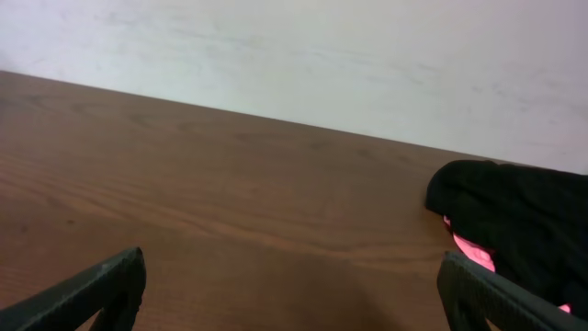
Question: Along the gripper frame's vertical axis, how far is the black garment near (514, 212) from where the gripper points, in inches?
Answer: down: 5.3 in

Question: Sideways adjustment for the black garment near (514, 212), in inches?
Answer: right: 10.8 in

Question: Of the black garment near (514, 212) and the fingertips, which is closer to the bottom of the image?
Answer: the fingertips

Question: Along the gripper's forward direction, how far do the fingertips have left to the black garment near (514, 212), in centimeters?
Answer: 23.8 cm

